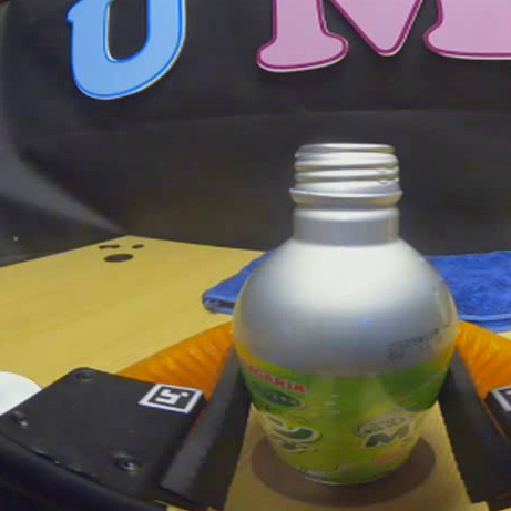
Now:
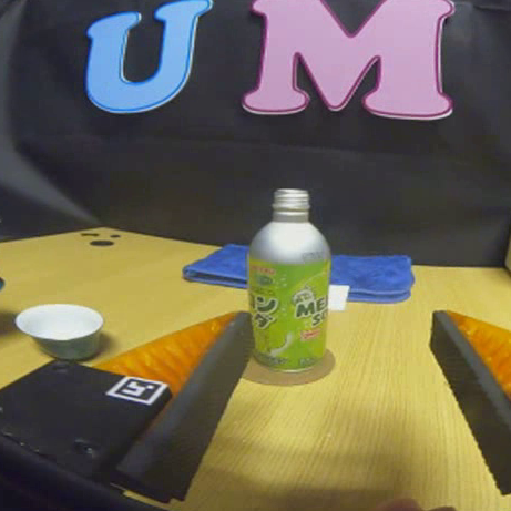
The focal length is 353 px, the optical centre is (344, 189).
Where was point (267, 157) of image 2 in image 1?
[302, 129]
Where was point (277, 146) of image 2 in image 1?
[313, 114]
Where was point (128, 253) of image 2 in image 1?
[145, 270]
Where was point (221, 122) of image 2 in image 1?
[236, 92]
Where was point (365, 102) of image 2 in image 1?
[428, 41]
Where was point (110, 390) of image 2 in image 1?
on the gripper
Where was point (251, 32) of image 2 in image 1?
out of view
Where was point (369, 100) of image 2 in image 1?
[433, 38]
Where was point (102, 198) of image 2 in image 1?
[118, 202]
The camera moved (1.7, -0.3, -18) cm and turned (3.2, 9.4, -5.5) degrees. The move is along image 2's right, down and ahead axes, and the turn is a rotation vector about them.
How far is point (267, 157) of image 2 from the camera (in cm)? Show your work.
Match in image 1: (302, 129)
Lens distortion: too large to triangulate
Depth ≈ 63.1 cm
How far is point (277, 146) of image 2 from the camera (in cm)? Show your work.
Match in image 1: (313, 114)
Lens distortion: too large to triangulate
Depth ≈ 62.5 cm
